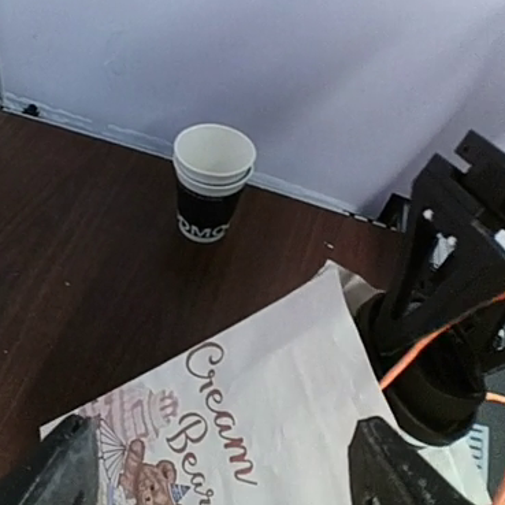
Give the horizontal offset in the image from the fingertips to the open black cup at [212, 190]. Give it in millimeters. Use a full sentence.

To line the gripper up with the open black cup at [212, 190], it needs to move 12 mm left.

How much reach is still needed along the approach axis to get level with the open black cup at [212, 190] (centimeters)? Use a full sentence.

For the fingertips to be even with the open black cup at [212, 190], the arm must advance 38.6 cm.

